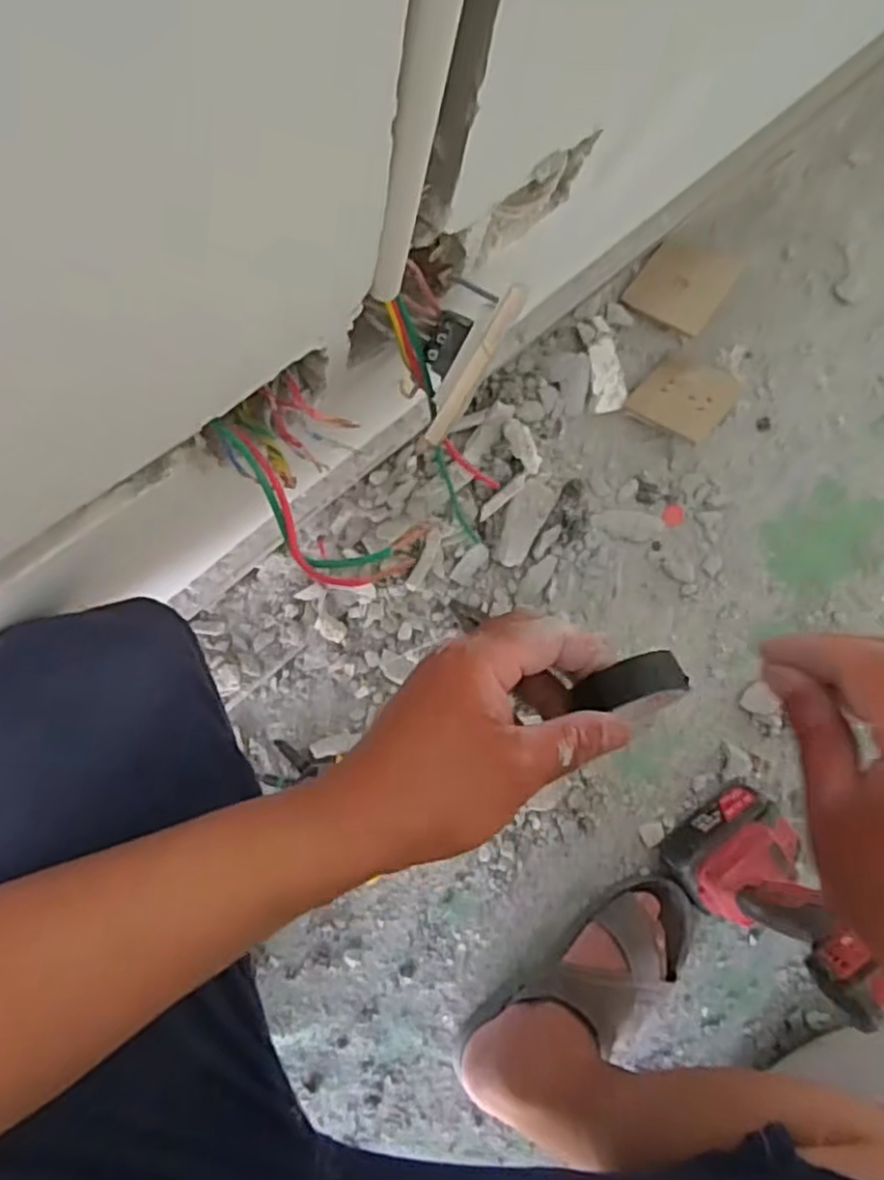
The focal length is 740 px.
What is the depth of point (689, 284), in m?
0.733
